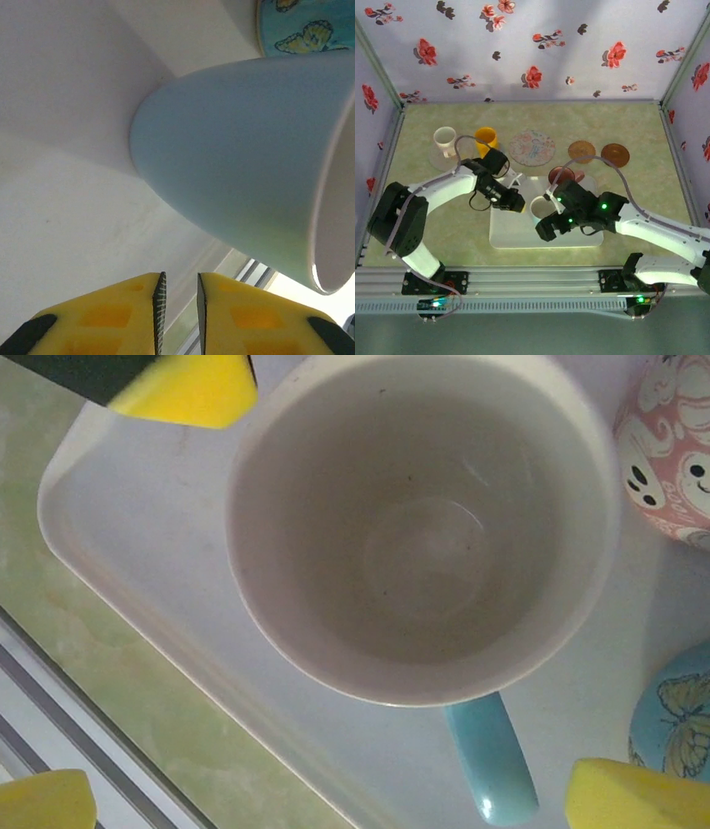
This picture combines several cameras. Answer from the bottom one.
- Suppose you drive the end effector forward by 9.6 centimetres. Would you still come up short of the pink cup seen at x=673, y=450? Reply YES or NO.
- NO
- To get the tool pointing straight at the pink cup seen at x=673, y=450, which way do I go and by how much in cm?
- 10 centimetres right, 5 centimetres up
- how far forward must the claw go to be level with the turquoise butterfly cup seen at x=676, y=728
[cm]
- 4 centimetres
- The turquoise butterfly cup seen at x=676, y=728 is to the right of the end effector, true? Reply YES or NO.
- YES
